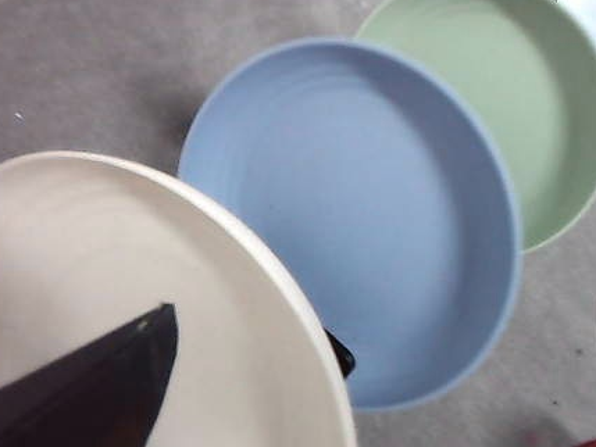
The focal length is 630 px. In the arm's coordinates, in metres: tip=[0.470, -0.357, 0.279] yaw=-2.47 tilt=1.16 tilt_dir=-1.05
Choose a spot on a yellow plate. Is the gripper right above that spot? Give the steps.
Yellow plate: at (131, 264)
Going straight down, the gripper lands: below the image
Offset right in the image ≈ -0.070 m
Offset up in the image ≈ 0.085 m
Image right, in the arm's axes = (cos(yaw), sin(yaw)) = (cos(-2.47), sin(-2.47)) = (-0.783, -0.622)
Image up, in the arm's axes = (-sin(yaw), cos(yaw)) = (0.622, -0.783)
Move = offset right · image right + offset up · image up = -0.070 · (-0.783, -0.622) + 0.085 · (0.622, -0.783) = (0.108, -0.023) m
Goal = tip + move = (0.470, -0.357) + (0.108, -0.023) = (0.578, -0.380) m
Distance to move = √(0.108² + (-0.023)²) = 0.110 m
Lined up (within 0.02 m)? 0.110 ≥ 0.02, so no
